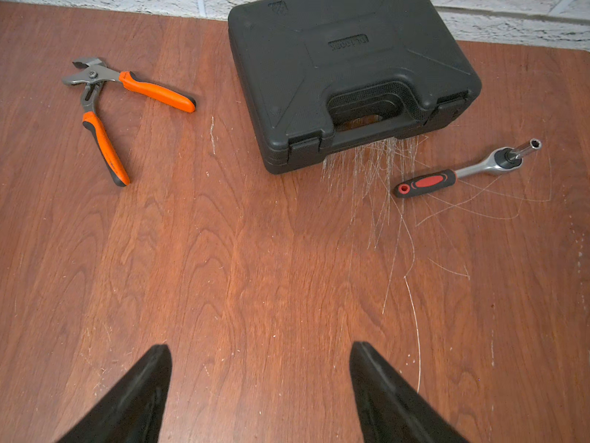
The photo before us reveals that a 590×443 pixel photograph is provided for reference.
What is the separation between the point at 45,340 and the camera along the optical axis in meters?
0.225

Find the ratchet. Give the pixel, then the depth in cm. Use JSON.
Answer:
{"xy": [464, 172], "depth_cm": 31.3}

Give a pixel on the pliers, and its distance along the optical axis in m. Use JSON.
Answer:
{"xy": [106, 144], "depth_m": 0.264}

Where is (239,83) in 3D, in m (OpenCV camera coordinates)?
(-0.076, -0.172, 0.325)

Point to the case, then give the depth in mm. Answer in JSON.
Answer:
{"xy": [349, 76], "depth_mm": 260}

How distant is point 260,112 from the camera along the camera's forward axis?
246mm

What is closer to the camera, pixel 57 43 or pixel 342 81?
pixel 342 81

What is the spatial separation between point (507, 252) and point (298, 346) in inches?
9.76

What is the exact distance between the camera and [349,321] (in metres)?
0.262

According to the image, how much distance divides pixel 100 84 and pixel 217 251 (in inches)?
10.70

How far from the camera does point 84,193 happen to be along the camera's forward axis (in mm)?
267

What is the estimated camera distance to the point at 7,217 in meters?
0.251

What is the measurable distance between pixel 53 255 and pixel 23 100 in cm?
22.0

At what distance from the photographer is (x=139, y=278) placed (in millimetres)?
250

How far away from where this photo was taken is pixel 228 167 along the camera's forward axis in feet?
0.960

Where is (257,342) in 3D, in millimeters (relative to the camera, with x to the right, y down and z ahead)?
(-39, 112, 247)

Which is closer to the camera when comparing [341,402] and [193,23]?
[341,402]

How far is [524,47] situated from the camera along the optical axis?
39.7cm

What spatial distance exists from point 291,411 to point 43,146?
1.344 ft
